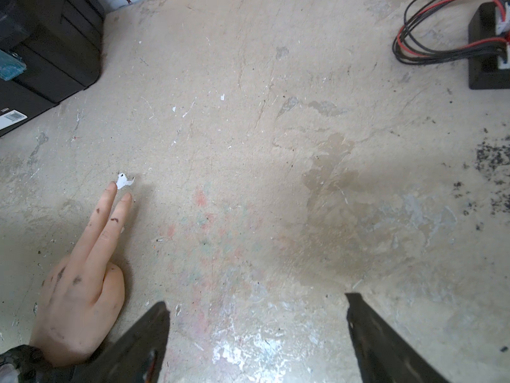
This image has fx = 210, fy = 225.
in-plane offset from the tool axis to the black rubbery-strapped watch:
Left: 19.5 centimetres, then down: 10.9 centimetres
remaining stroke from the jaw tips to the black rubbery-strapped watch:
3.3 centimetres
